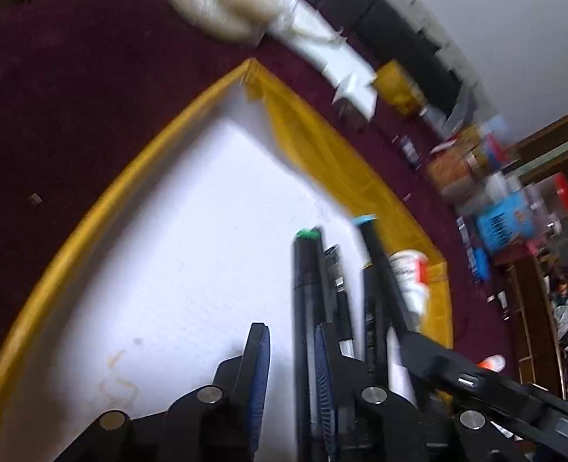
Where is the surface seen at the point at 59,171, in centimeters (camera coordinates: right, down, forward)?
(-9.7, -2.7, 11.4)

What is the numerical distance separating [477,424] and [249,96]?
0.663 feet

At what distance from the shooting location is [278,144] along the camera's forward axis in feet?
0.710

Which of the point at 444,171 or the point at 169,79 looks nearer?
the point at 169,79

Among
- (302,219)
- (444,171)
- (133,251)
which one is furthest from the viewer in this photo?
(444,171)

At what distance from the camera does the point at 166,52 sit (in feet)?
0.623

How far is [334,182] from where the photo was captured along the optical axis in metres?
0.231

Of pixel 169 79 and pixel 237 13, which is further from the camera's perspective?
pixel 237 13

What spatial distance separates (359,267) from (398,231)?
4.9 centimetres

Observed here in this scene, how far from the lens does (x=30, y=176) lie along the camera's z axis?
0.339ft

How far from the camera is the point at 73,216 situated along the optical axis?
11.3 centimetres

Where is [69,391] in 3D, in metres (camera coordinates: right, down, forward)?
(-0.076, 0.054, 0.084)

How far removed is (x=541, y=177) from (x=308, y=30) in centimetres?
156.8

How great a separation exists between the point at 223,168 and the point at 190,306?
0.083 m

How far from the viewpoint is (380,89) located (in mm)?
523

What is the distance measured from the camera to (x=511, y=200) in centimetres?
49.7

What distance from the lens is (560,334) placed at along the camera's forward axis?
806mm

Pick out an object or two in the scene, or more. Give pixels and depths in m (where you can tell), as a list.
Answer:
- black marker (372,304)
- green-capped marker (309,351)
- yellow-rimmed tray (62,267): 0.070 m
- slim pen (340,293): 0.197 m
- blue-capped marker (377,262)
- white bottle (411,280): 0.225 m
